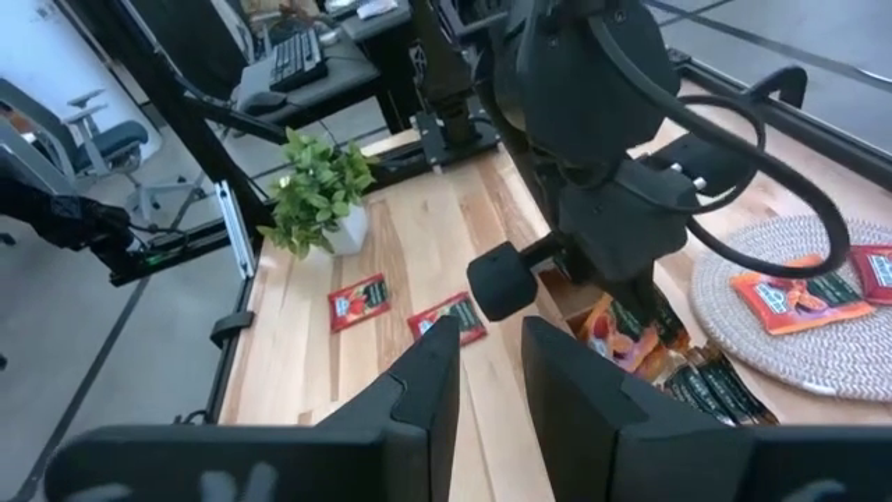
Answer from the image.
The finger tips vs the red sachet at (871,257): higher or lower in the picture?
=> lower
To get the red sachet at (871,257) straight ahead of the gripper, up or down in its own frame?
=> down
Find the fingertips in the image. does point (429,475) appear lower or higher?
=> lower
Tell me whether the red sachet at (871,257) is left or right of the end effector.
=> right
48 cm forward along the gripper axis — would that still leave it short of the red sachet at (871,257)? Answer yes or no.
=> no
